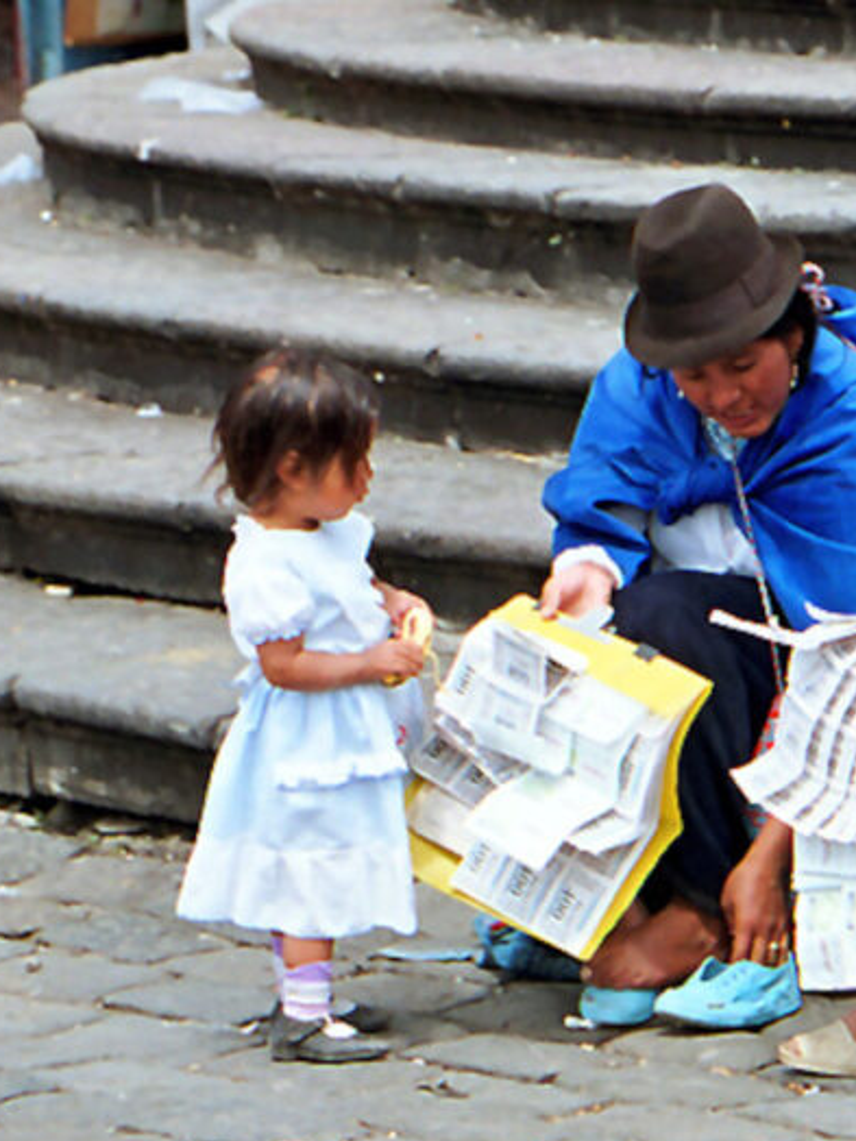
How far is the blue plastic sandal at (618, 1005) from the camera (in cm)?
885.9
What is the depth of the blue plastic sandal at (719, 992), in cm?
877.3
